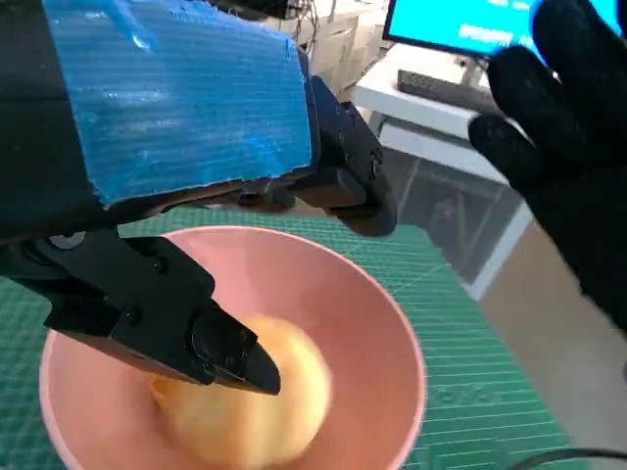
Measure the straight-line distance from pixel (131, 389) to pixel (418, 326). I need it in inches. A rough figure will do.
11 in.
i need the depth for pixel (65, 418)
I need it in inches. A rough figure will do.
6 in.
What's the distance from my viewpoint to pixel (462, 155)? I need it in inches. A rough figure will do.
42 in.
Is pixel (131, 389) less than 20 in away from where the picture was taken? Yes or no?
Yes.
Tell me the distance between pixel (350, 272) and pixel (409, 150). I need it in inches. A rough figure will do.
34 in.
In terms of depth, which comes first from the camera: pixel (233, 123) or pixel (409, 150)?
Pixel (233, 123).
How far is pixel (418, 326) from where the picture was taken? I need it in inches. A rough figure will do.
15 in.
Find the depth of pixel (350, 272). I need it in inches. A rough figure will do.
11 in.
